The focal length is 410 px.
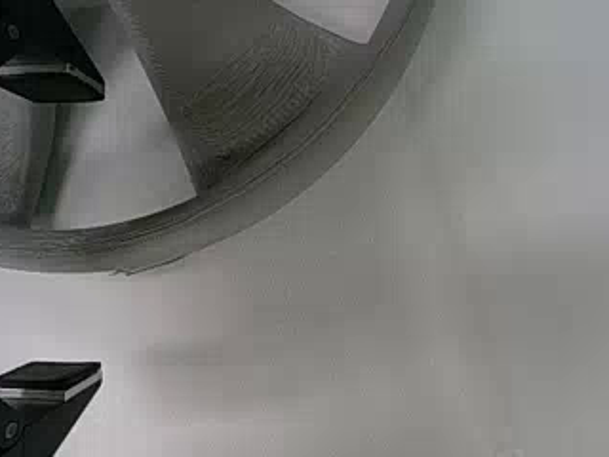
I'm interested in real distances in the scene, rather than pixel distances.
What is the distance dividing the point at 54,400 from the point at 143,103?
0.424ft

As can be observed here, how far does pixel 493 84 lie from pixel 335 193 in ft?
0.28

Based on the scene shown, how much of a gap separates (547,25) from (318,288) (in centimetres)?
15.5

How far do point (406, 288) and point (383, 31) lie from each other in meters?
0.10

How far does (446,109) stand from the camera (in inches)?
7.26

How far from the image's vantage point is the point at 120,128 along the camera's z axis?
188mm

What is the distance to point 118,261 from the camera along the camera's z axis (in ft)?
0.48

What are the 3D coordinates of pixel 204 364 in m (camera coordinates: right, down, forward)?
(-0.045, 0.061, 0.182)

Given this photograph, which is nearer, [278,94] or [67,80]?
[67,80]

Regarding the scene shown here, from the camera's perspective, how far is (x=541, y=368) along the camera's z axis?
0.17 m

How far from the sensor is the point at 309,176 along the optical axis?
153 mm

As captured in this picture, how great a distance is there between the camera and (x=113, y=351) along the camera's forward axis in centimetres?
18.5

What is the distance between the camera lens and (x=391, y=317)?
0.18 m

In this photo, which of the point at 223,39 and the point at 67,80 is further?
the point at 223,39

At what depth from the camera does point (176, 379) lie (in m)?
0.18

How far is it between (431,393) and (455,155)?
4.07 inches

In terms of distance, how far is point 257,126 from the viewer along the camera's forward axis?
6.82 inches

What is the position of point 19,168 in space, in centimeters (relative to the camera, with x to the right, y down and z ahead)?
(-12.5, -2.6, 17.5)

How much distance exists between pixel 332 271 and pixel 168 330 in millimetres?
79

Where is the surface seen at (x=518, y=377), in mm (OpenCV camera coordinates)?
(90, 63, 173)
